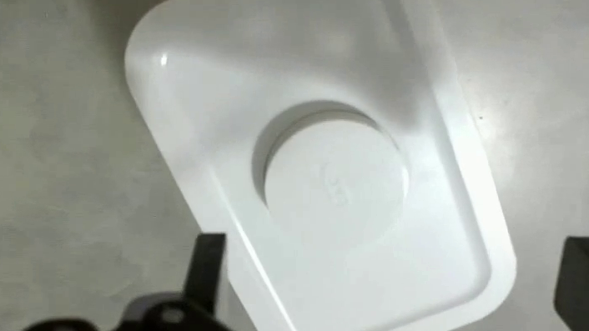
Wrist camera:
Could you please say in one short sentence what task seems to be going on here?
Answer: The gripper seems to be picking up or placing a round object in a tray.
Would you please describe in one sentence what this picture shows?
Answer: A white, round, lid-like object sits in a white rectangular tray with rounded corners on a greyish surface.
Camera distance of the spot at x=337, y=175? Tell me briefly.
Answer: The camera is 22.2 centimeters from the spot at x=337, y=175.
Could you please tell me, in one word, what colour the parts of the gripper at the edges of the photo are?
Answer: Black
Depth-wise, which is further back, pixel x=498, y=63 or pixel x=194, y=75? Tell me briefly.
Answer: My answer is pixel x=498, y=63.
